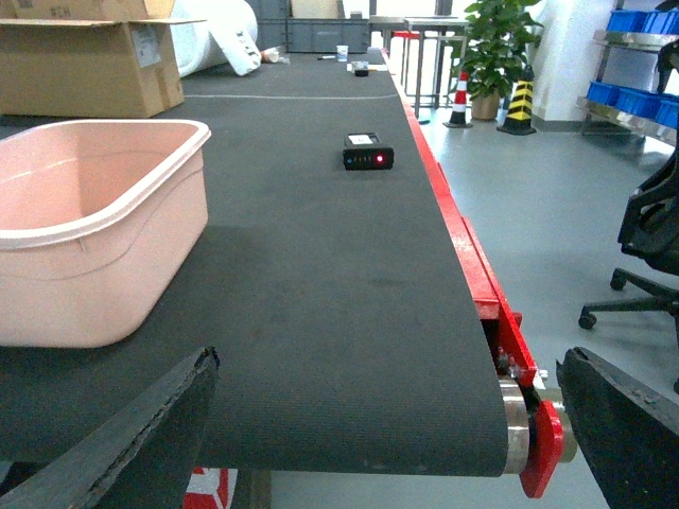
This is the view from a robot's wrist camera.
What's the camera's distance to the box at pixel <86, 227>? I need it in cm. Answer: 31.0
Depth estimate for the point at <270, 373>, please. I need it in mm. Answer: 387
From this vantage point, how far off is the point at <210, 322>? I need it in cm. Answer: 44.2
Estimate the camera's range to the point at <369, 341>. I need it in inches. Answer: 16.6
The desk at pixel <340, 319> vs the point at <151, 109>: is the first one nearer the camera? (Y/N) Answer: Y
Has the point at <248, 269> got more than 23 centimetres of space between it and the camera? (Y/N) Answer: Y
